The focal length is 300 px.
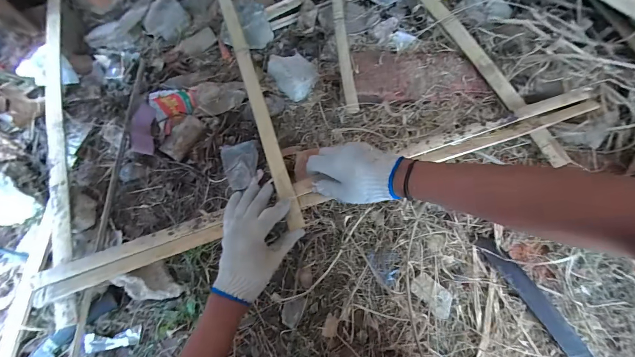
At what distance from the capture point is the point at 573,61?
53.4 cm

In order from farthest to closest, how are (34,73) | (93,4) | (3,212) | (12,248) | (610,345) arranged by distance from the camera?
(3,212), (93,4), (34,73), (12,248), (610,345)

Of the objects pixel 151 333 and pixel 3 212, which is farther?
pixel 3 212

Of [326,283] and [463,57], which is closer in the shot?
[326,283]

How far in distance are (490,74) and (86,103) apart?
2.815ft

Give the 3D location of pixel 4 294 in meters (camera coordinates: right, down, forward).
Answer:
(-0.522, 0.193, 0.493)

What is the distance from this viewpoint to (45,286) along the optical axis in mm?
461

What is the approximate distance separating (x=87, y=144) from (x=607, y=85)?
996 millimetres

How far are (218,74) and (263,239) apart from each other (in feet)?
1.422

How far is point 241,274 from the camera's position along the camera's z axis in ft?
1.352

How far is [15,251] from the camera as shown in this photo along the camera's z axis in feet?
1.725

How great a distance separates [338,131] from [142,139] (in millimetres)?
384

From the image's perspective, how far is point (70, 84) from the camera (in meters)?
0.640

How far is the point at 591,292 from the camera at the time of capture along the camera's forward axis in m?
0.472

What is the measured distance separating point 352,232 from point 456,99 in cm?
33.2

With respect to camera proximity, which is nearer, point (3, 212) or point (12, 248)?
point (12, 248)

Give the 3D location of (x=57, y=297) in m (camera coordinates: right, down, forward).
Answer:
(-0.396, 0.181, 0.449)

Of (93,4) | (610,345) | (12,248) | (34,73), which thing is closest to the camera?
(610,345)

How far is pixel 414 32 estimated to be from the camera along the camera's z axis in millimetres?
659

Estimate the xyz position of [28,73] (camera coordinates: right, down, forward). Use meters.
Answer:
(-0.610, -0.222, 0.624)

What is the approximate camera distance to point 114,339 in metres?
0.487

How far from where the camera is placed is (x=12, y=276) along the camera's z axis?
50.1cm

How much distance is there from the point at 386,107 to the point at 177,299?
1.672 ft
